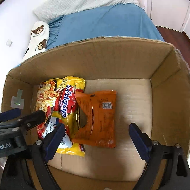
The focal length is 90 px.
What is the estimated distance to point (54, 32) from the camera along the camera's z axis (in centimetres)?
77.2

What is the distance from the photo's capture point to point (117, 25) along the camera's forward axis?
0.540m

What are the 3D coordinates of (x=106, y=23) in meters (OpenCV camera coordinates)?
(0.091, -0.608, 0.578)

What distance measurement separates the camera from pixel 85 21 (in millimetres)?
656

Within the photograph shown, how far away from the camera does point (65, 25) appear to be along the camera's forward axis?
2.423 ft

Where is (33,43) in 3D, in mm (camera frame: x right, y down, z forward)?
(-717, -615, 731)

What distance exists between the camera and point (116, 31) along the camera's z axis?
530 millimetres

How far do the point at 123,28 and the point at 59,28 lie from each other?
2.319 ft

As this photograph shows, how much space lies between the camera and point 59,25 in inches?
30.37

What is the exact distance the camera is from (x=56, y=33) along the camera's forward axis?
757 millimetres

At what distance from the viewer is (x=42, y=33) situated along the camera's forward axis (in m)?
0.741

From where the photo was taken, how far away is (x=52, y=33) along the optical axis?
78.8 centimetres

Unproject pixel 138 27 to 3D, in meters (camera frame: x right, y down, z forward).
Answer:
(0.330, -0.528, 0.481)
